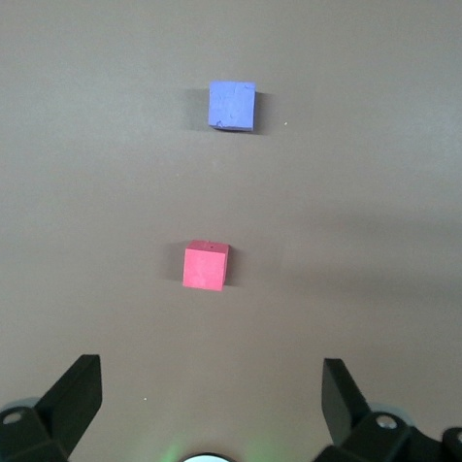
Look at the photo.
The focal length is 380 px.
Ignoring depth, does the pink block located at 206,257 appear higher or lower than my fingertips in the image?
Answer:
Higher
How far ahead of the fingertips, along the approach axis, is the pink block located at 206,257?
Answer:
Approximately 0.39m
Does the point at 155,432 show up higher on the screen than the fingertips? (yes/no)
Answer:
No
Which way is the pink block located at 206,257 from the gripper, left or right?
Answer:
Left
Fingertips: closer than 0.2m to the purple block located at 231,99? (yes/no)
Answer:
No
